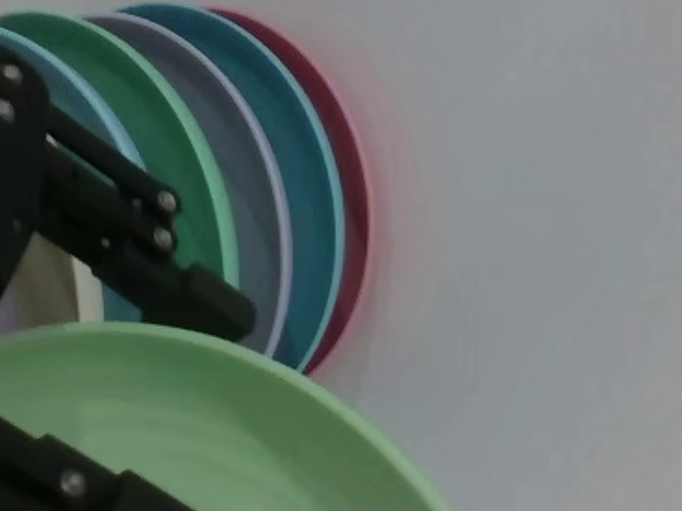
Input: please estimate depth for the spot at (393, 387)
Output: 51.0 cm.
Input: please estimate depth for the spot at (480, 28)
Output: 45.9 cm.
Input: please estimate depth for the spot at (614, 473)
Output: 46.0 cm.
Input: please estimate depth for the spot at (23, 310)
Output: 35.8 cm.
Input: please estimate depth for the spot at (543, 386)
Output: 46.9 cm.
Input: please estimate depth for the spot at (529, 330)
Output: 46.9 cm.
